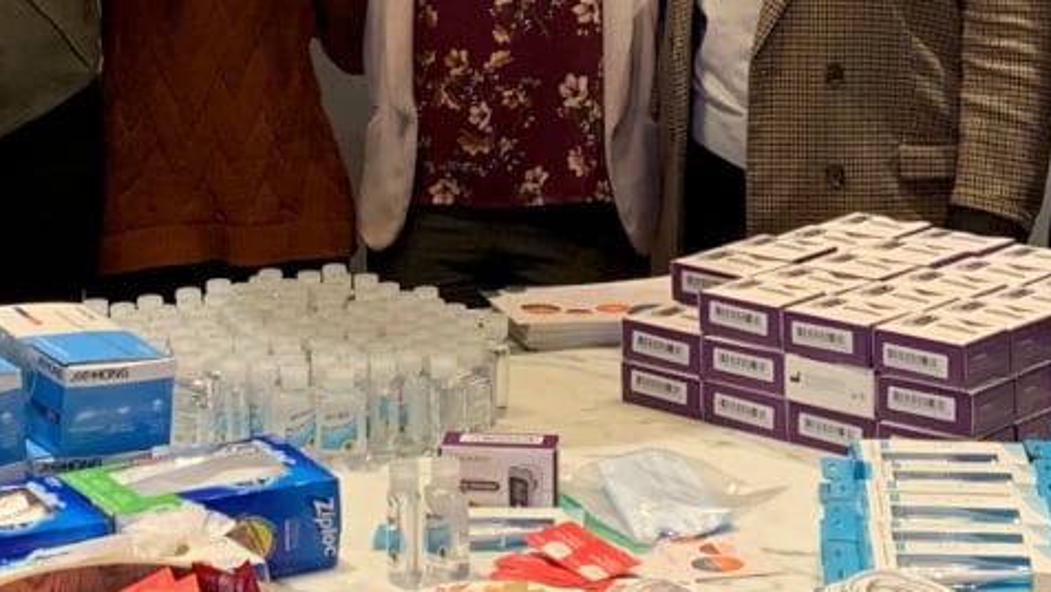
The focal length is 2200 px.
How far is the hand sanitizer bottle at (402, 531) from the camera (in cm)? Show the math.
Edge pixels: (408, 458), (402, 588)
True size ≈ 9.8 cm
Size in the image = √((408 - 402)² + (588 - 458)²) = 130 px
Distance = focal length · true size / size in the image = 2200 · 9.8 / 130 = 165.8 cm
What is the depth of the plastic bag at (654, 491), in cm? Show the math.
Edge pixels: (587, 456), (733, 529)
True size ≈ 13.1 cm
Size in the image = √((733 - 587)² + (529 - 456)²) = 163 px
Distance = focal length · true size / size in the image = 2200 · 13.1 / 163 = 176.8 cm
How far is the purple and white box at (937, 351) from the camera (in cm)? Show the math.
Edge pixels: (877, 348), (1012, 353)
True size ≈ 11.6 cm
Size in the image = √((1012 - 877)² + (353 - 348)²) = 135 px
Distance = focal length · true size / size in the image = 2200 · 11.6 / 135 = 189.0 cm
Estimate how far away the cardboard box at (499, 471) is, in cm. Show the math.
Edge pixels: (439, 453), (559, 454)
True size ≈ 9.5 cm
Size in the image = √((559 - 439)² + (454 - 453)²) = 120 px
Distance = focal length · true size / size in the image = 2200 · 9.5 / 120 = 174.2 cm
